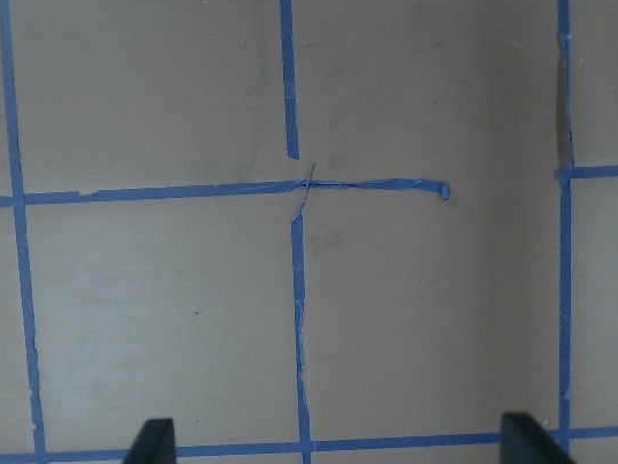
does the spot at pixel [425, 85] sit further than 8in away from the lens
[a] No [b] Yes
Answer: b
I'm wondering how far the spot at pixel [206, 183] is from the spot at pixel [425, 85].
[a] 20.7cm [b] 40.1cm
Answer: a
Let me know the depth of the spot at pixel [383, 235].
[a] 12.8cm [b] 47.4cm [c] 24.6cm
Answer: b
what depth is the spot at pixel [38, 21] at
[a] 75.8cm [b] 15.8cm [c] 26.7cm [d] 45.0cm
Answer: d
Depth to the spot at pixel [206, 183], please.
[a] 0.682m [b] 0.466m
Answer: b
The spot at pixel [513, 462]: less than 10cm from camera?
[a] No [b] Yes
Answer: a
